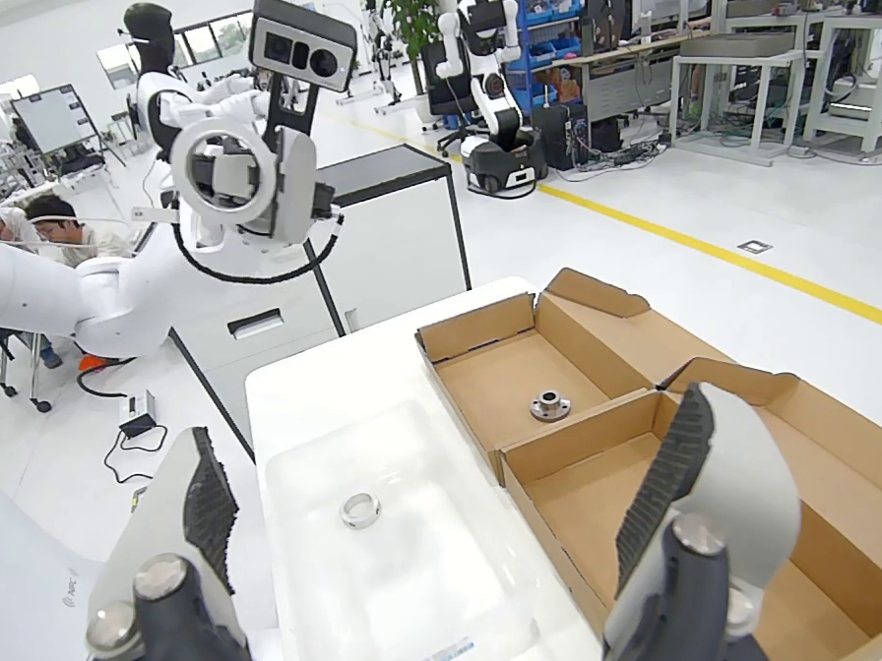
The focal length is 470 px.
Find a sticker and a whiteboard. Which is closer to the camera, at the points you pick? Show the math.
Sticker: pixel (464, 646), depth ≈ 44.4 cm
Whiteboard: pixel (57, 119), depth ≈ 405.7 cm
Comparison: 44.4 < 405.7
Closer: sticker
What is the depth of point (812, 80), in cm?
341.2
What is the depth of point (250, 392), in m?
0.865
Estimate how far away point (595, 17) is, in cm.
352.1
